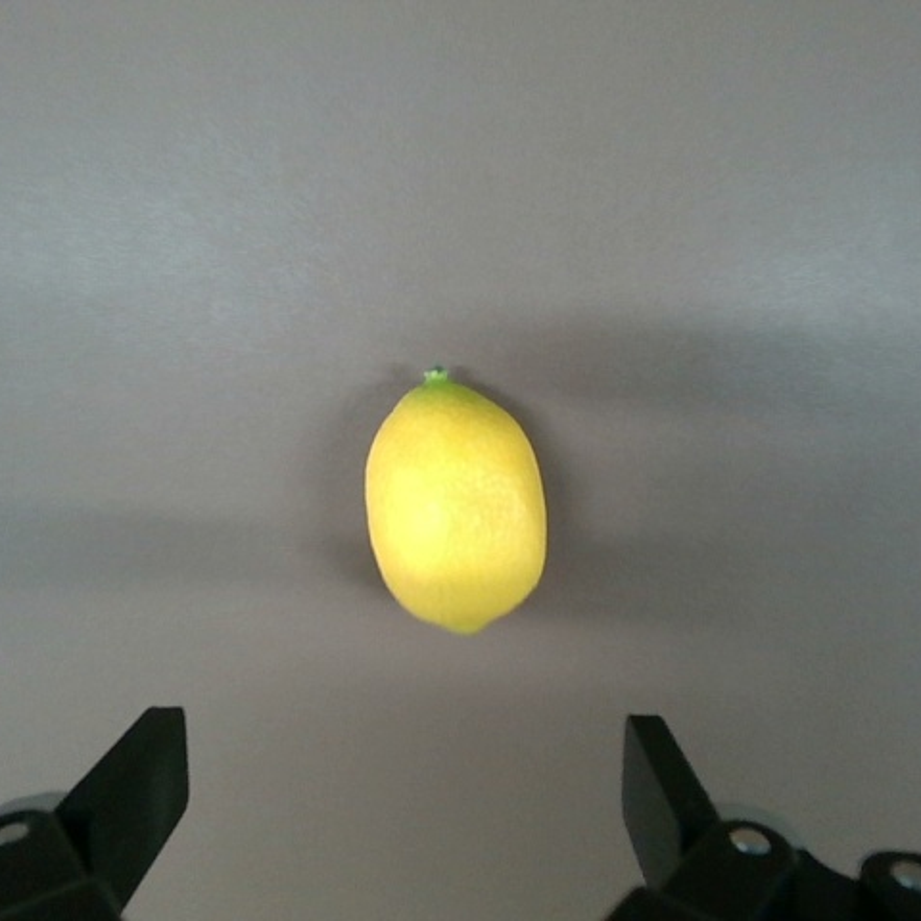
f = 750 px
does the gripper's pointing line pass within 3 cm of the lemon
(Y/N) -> N
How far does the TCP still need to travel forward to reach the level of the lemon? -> Close to 8.2 cm.
